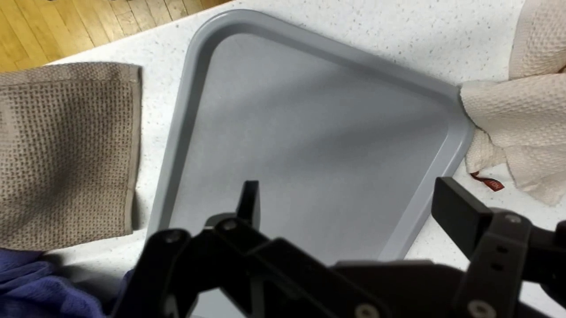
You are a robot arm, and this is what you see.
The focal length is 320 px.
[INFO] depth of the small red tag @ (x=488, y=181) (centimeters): 37
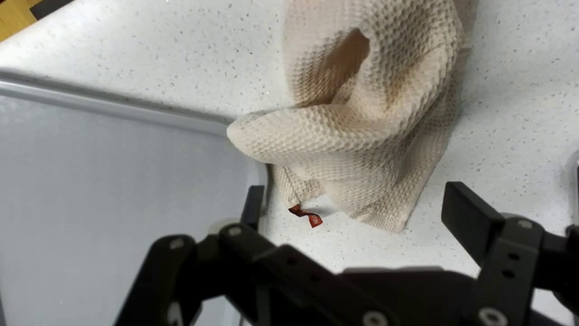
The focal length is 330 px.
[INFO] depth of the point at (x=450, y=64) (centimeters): 20
